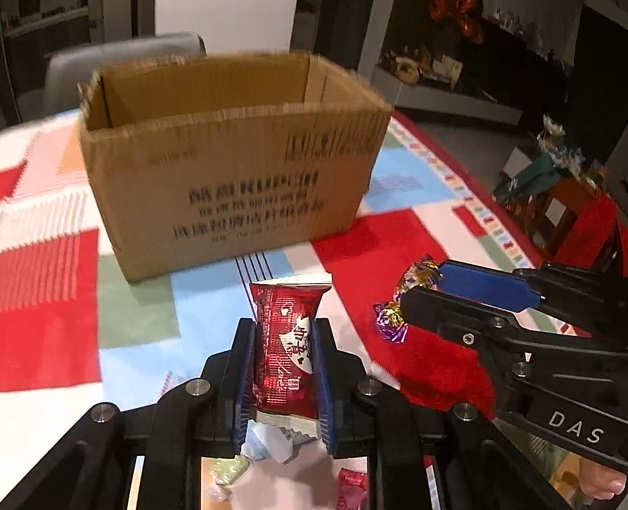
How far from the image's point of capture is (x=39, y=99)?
1.807 meters

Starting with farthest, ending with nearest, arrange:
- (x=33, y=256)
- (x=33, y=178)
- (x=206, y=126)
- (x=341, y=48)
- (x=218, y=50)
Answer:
(x=341, y=48) > (x=218, y=50) > (x=33, y=178) > (x=33, y=256) > (x=206, y=126)

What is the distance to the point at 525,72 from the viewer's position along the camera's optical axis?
2518 millimetres

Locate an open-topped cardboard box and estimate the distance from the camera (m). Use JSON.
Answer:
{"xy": [235, 186], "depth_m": 0.220}

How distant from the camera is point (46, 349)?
187mm

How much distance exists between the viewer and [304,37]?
2.899 m

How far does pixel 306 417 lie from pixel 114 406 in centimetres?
6.5

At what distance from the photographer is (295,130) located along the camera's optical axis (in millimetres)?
205

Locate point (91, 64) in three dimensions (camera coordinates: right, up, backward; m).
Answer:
(-0.452, 0.399, -0.448)

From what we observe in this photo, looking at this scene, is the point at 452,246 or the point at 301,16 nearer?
the point at 452,246

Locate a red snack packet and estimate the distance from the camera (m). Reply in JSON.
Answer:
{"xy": [287, 310], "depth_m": 0.120}

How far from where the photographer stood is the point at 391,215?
0.382 m

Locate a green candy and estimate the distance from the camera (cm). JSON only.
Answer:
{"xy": [230, 470], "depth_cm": 16.9}

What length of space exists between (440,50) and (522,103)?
147.6 centimetres

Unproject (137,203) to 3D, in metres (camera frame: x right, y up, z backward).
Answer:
(-0.119, 0.035, -0.189)

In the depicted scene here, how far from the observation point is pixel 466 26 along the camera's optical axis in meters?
1.797

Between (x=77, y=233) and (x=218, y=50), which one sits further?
(x=218, y=50)

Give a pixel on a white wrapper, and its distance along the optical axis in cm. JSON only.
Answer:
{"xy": [277, 439], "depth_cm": 19.1}

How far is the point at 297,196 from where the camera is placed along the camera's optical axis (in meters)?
0.260

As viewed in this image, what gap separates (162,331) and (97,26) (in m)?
1.550

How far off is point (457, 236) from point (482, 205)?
0.377ft
